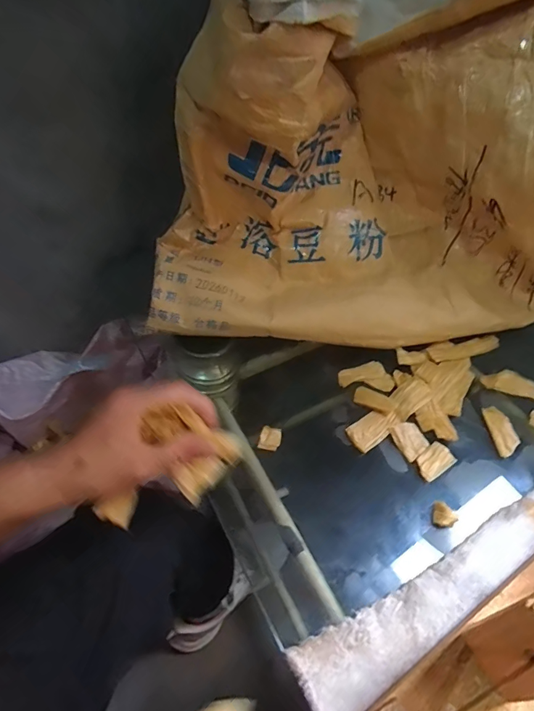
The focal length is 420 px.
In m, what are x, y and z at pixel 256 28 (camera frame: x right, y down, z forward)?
(-0.008, -0.235, 0.298)

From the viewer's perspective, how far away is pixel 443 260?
48.5 centimetres

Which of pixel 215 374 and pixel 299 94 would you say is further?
pixel 215 374

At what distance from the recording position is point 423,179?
46.4 cm

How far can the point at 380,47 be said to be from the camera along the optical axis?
0.407 meters

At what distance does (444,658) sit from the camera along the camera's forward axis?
0.282 meters

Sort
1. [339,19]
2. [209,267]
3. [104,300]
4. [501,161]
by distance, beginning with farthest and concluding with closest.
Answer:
1. [104,300]
2. [209,267]
3. [501,161]
4. [339,19]

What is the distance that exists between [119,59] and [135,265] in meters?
0.255

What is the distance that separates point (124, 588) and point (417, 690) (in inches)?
8.72

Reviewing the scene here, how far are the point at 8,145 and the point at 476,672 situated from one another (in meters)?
0.555

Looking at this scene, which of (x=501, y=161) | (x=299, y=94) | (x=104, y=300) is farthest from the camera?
(x=104, y=300)

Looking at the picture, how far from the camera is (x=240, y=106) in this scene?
1.097 feet

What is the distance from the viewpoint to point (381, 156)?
487mm

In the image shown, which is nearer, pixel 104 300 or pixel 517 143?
pixel 517 143

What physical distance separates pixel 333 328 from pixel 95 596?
1.065 ft

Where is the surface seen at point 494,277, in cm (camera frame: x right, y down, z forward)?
(26.6, -9.1, 48.5)

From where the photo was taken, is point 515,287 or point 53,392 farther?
point 53,392

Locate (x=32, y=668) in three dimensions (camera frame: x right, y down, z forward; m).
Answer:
(-0.170, 0.227, 0.301)

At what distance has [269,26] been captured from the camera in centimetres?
29.7

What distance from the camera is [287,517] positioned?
1.464 feet

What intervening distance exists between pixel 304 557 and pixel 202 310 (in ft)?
0.910

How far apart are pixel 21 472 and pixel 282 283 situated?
1.046 feet

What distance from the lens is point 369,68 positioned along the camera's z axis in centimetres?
42.5
